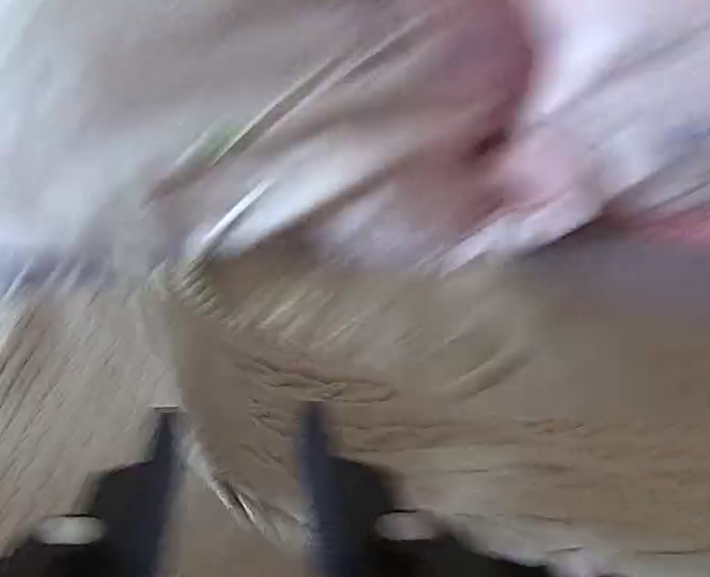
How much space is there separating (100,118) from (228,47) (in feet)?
0.261

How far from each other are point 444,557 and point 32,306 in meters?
0.317

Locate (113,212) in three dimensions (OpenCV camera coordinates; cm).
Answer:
(-13.9, -4.5, 30.2)

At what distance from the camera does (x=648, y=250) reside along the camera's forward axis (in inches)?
10.32

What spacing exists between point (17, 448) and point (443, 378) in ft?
0.687

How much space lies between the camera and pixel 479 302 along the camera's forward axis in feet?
0.844

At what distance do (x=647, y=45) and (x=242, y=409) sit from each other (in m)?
0.242

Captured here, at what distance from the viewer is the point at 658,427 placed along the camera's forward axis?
19.5 centimetres

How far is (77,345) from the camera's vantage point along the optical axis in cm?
28.0

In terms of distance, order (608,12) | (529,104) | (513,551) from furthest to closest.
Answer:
(529,104), (608,12), (513,551)

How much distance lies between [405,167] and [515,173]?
0.199ft

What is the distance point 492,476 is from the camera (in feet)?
0.652

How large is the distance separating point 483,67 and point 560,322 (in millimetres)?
127

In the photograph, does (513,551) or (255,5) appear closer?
(513,551)

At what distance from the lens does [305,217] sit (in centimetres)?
29.0

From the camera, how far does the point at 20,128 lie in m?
0.266

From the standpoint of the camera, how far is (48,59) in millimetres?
241

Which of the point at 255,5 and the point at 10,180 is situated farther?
the point at 10,180

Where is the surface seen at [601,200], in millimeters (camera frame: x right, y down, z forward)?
(125, -43, 261)

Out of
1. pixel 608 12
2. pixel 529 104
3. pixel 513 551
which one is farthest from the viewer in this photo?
pixel 529 104

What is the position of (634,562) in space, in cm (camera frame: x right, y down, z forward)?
(10.3, 9.3, 16.2)

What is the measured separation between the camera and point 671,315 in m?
0.229

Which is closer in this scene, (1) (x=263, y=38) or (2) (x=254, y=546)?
(2) (x=254, y=546)
